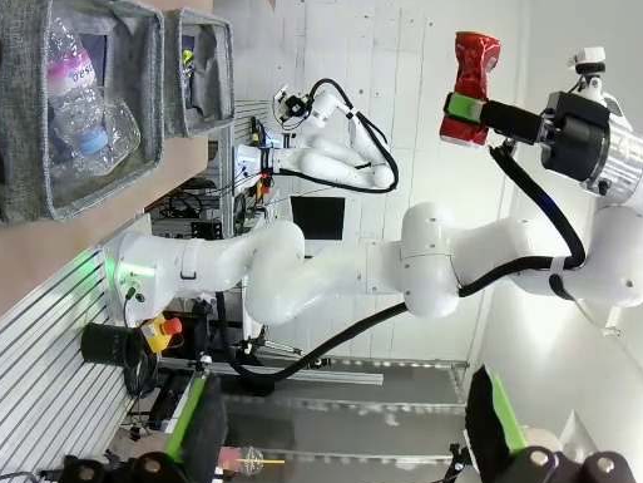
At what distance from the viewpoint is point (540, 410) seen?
101.80 inches

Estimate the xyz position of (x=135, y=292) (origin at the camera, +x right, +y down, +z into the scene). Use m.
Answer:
(-0.404, 0.109, 0.928)

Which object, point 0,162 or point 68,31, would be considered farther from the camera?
point 68,31

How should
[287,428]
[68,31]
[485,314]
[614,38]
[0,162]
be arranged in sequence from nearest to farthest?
1. [0,162]
2. [68,31]
3. [614,38]
4. [287,428]
5. [485,314]

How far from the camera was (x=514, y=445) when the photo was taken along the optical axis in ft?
0.319

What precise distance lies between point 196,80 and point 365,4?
8.995ft

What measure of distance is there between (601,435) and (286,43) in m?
3.328

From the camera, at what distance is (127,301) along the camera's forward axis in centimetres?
92.4

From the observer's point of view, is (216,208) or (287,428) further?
(287,428)

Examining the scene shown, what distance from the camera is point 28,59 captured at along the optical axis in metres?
0.300

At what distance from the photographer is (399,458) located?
293.7 cm

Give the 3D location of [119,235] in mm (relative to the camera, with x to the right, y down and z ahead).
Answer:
(-439, -18, 925)

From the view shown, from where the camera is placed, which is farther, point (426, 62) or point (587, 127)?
point (426, 62)

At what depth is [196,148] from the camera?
3.258 ft

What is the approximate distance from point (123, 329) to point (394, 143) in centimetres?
298.3

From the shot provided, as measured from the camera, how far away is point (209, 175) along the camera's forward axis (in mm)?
1976

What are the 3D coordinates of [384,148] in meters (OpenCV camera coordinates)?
(0.290, -0.432, 2.068)

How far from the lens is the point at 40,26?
0.290 m

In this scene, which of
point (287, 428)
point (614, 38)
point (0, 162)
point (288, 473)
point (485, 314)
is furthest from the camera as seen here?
point (485, 314)

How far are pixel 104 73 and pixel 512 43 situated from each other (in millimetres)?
3442

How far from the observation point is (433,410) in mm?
3449

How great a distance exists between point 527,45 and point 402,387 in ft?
9.904

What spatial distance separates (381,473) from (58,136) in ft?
9.845
